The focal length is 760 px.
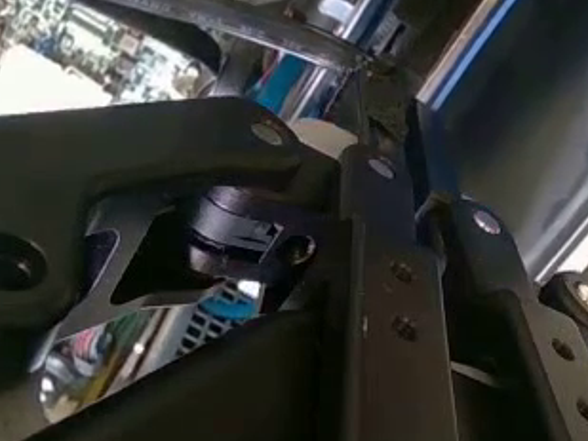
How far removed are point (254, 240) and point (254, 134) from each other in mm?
15

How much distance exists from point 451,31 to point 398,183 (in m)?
0.059

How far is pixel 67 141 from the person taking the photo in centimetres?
8.9

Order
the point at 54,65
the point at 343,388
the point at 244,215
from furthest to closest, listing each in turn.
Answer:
the point at 54,65 → the point at 244,215 → the point at 343,388

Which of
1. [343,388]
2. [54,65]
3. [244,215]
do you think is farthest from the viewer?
[54,65]

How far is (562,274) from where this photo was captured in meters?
0.115

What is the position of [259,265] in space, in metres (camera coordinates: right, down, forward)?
(-0.005, 0.006, 0.109)

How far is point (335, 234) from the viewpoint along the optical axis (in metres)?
0.099

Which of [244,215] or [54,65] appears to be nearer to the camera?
[244,215]

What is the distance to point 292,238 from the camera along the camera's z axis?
0.109 metres

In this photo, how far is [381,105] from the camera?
0.144m

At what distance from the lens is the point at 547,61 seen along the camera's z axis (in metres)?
0.239

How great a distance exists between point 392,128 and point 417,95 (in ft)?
0.096

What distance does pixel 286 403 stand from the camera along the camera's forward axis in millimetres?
78

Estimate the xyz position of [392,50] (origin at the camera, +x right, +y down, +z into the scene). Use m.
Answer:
(0.022, -0.038, 0.163)

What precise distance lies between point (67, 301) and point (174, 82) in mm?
252

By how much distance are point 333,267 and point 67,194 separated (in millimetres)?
32

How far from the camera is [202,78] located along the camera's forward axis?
31.1 centimetres

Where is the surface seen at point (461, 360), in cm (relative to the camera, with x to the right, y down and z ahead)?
(2.3, 1.9, 10.2)

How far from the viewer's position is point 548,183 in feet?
0.648

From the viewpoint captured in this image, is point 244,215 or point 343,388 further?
point 244,215
